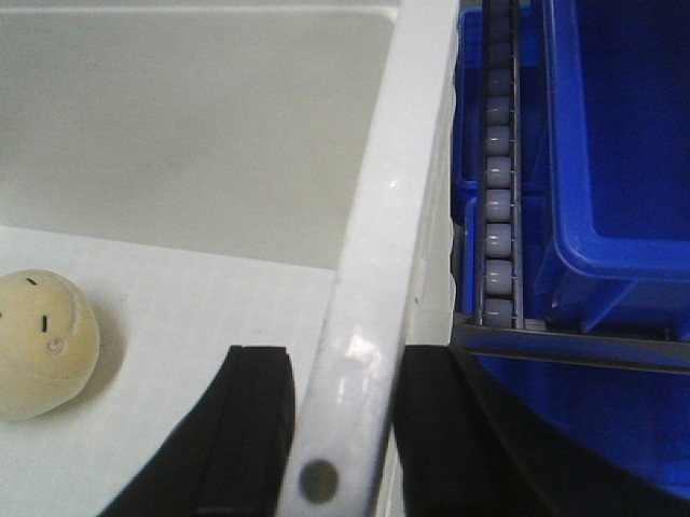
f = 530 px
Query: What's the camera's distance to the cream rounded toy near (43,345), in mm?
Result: 307 millimeters
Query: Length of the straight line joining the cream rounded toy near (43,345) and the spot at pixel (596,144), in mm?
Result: 470 millimeters
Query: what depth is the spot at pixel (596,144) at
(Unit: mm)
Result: 496 millimeters
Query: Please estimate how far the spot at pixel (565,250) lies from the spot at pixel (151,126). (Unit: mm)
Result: 226 millimeters
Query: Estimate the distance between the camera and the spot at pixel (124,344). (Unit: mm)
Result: 354 millimeters
